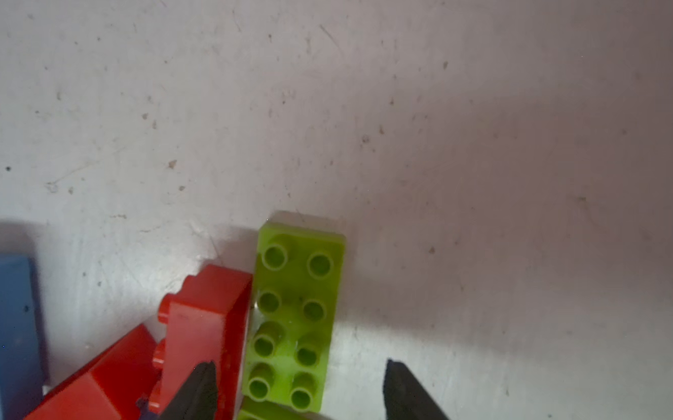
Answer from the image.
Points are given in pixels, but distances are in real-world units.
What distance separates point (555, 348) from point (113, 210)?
176 mm
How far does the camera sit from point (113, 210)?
130 mm, roughly.
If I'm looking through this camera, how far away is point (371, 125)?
Maybe 123 mm.
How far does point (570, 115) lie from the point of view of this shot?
Close to 122 mm.
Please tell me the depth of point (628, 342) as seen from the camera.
The depth is 135 mm.
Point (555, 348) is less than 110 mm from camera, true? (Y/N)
N
